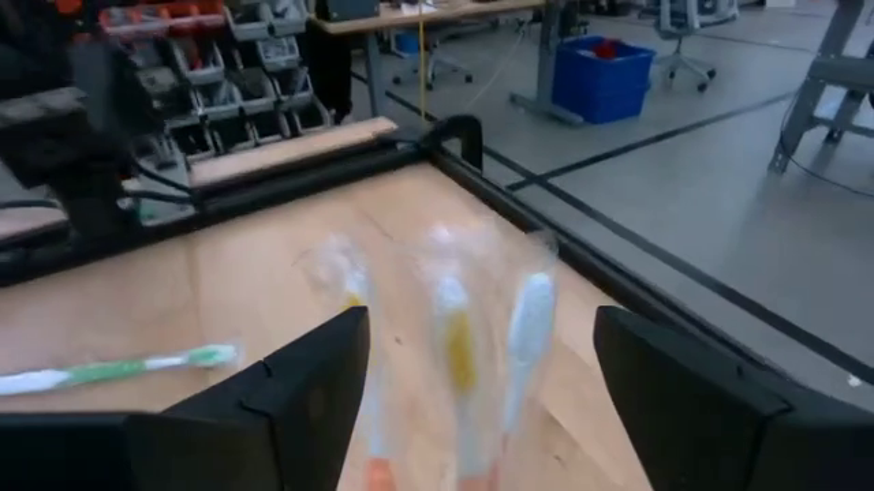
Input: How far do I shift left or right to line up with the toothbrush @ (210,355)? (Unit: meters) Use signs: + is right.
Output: -0.176
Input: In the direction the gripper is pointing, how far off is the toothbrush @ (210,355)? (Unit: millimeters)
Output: 171
